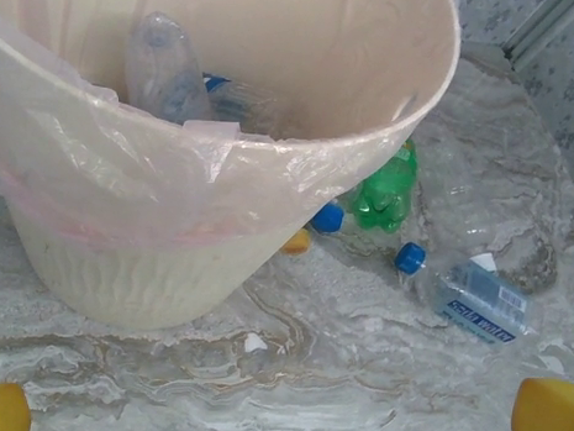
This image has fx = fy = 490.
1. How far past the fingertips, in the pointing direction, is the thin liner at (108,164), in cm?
About 8.8 centimeters
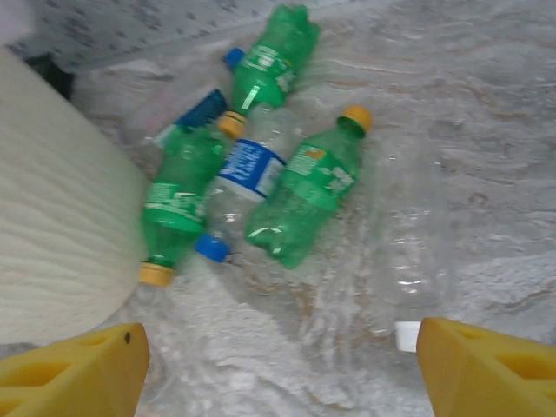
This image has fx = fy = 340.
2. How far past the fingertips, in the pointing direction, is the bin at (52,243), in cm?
About 13.9 centimeters
